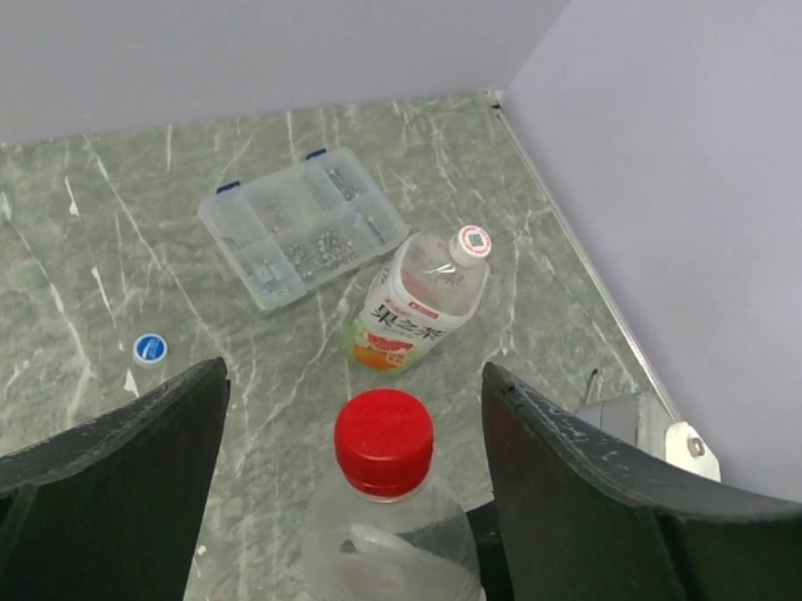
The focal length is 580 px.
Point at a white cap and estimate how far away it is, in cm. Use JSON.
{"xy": [471, 243], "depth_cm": 44.8}
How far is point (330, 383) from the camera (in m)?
0.603
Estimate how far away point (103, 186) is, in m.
0.604
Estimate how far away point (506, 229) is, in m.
0.783
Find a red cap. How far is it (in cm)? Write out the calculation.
Position in the image: (385, 426)
Edges: (383, 390), (383, 496)
Size in pixels = 496 - 390 = 106 px
Actual size ≈ 3.3 cm
Distance = focal length * actual size / size in pixels = 580 * 3.3 / 106 = 18.1 cm
